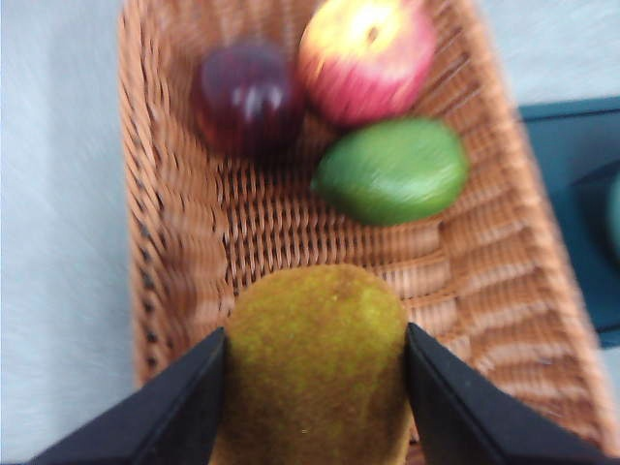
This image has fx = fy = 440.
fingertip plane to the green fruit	10.9 cm
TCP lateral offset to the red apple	2.4 cm right
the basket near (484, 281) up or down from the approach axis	down
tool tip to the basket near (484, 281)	14.2 cm
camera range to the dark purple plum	21.2 cm
